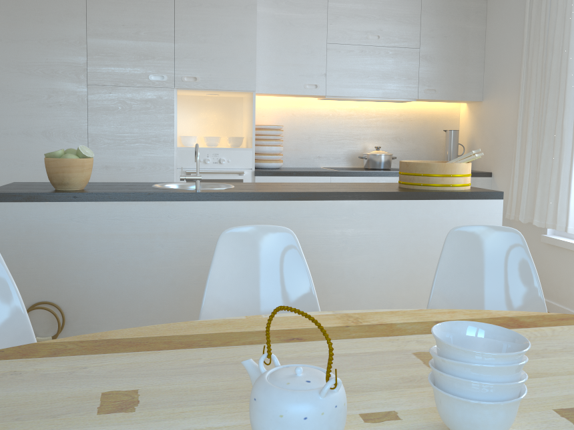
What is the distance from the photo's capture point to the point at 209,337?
1390mm

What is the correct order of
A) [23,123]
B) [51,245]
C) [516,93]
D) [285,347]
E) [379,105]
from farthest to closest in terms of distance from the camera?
[379,105], [516,93], [23,123], [51,245], [285,347]

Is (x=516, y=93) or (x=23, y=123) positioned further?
(x=516, y=93)

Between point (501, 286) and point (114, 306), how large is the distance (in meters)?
1.61

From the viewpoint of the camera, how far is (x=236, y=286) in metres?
1.96

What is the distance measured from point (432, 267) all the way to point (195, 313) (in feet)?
3.83

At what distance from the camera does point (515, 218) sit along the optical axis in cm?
443

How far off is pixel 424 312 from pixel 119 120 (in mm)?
3196

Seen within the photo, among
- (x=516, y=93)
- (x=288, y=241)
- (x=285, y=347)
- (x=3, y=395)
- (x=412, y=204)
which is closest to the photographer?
(x=3, y=395)

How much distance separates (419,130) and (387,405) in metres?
4.55

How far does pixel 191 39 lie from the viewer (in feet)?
14.0

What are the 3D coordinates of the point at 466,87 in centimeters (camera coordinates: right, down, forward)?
(153, -109, 497)

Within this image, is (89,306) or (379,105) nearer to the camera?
(89,306)

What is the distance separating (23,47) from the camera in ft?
13.3

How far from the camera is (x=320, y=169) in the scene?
4.85 metres

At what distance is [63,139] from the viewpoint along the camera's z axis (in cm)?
417

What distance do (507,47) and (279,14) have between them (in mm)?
1831

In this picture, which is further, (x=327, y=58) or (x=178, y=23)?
(x=327, y=58)

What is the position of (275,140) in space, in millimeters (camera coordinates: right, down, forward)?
(-95, -610, 4800)

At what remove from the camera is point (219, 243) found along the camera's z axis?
1956 mm

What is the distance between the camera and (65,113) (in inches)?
163

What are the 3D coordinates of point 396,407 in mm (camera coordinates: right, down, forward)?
(191, 335, 1042)

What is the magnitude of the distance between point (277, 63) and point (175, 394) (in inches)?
151
